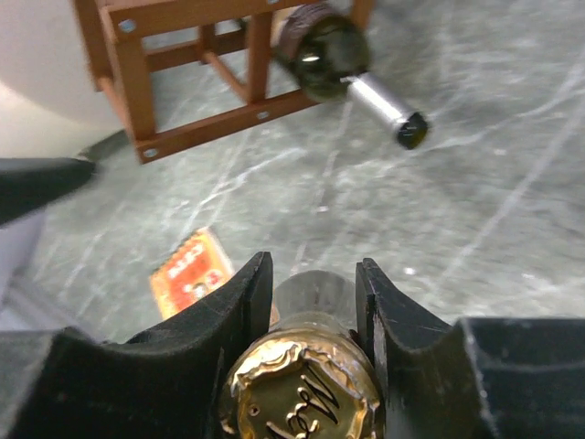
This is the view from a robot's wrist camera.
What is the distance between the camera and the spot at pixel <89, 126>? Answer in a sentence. Looking through the camera, the spot at pixel <89, 126> is about 19.7 inches away.
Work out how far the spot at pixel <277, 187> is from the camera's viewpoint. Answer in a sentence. The distance between the lens and the spot at pixel <277, 187> is 17.8 inches.
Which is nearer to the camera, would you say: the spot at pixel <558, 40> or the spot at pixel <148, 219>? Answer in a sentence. Measured from the camera, the closer of the spot at pixel <558, 40> and the spot at pixel <148, 219> is the spot at pixel <558, 40>.
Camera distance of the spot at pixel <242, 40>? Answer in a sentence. From the lens, the spot at pixel <242, 40> is about 17.1 inches away.
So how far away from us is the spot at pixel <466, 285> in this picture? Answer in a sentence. The range from the camera to the spot at pixel <466, 285> is 12.7 inches.
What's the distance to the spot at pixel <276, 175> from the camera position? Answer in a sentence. The spot at pixel <276, 175> has a depth from the camera of 18.0 inches.
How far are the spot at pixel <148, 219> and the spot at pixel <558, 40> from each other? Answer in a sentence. Measured point to point, the spot at pixel <148, 219> and the spot at pixel <558, 40> are 20.2 inches apart.
